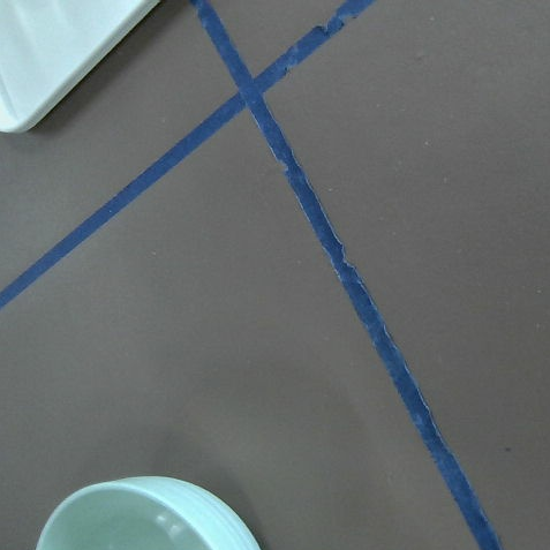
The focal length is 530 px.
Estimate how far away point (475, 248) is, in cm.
23.7
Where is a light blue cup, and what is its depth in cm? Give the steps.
Pixel: (88, 529)
Opposite edges: (52, 514), (235, 514)
Span in pixels = 235 - 52 = 183 px
True span ~ 9.3 cm
Depth = focal length * true span / span in pixels = 530 * 9.3 / 183 = 26.9 cm
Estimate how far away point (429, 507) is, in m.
0.247
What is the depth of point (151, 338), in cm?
31.3
